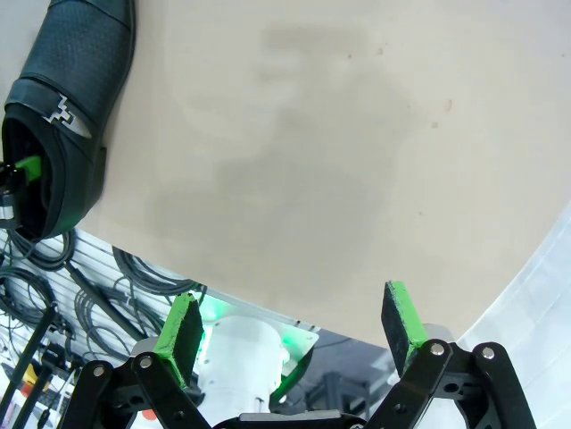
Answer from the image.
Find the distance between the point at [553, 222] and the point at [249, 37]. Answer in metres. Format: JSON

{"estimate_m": 0.397}

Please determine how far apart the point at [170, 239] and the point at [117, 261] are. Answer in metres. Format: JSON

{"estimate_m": 0.254}

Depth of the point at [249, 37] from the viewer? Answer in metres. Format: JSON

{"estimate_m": 0.233}

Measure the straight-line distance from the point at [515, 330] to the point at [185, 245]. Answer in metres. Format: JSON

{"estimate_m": 1.463}

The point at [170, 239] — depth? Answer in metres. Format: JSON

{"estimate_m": 0.325}

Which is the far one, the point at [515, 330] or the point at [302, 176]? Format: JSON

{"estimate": "point at [515, 330]"}

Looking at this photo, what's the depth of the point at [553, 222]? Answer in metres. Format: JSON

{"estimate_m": 0.302}

